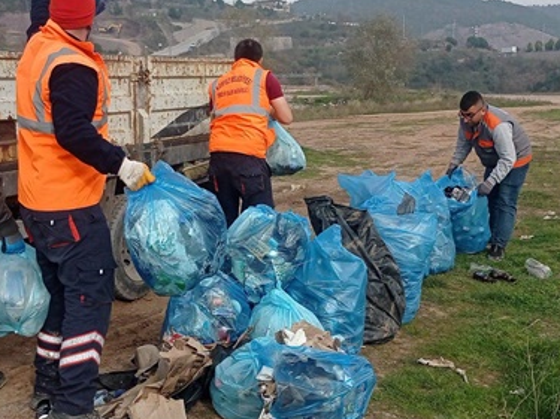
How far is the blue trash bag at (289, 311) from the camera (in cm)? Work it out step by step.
Endpoints: (249, 335), (321, 323)
Real size ≈ 33.6 cm
Size in pixels = √((321 - 249)² + (335 - 323)²) = 73 px
Focal length ≈ 800 px
Distance from the camera = focal length × real size / size in pixels = 800 × 33.6 / 73 = 368.2 cm
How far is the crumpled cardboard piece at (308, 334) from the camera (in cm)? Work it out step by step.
Endpoints: (276, 334), (340, 342)
Real size ≈ 28.8 cm
Size in pixels = √((340 - 276)² + (342 - 334)²) = 64 px
Distance from the camera = focal length × real size / size in pixels = 800 × 28.8 / 64 = 360.0 cm
